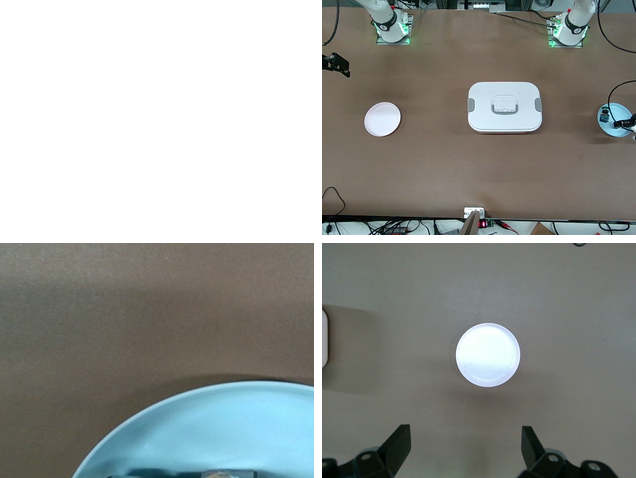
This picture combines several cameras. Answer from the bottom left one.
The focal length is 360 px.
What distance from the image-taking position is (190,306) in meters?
0.15

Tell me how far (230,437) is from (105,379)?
6.1 centimetres

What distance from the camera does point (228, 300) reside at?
147 millimetres

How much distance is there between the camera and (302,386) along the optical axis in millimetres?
131

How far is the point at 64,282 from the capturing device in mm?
161

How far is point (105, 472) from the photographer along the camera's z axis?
0.17 meters

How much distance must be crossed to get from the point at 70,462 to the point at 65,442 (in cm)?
1.1

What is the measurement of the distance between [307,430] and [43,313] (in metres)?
0.12

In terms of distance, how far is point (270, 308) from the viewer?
0.14m

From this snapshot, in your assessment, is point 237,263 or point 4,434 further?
point 4,434

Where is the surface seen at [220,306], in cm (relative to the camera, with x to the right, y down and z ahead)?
(2.7, -2.2, 14.8)

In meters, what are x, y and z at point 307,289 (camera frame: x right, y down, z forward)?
(0.060, -0.029, 0.139)

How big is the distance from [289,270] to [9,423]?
0.473 ft

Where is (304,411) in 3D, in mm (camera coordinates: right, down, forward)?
(63, 22, 147)

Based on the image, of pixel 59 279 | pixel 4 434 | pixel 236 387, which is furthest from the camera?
pixel 4 434

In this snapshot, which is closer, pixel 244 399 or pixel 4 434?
pixel 244 399

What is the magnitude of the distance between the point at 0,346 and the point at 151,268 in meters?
0.08

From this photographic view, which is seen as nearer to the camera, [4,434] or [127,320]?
[127,320]

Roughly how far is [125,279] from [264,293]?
0.06 m

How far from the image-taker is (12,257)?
16.3 cm

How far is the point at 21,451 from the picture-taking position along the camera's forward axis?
0.18 m

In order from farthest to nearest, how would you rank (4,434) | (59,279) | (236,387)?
(4,434), (59,279), (236,387)

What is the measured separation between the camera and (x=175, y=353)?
0.513 feet
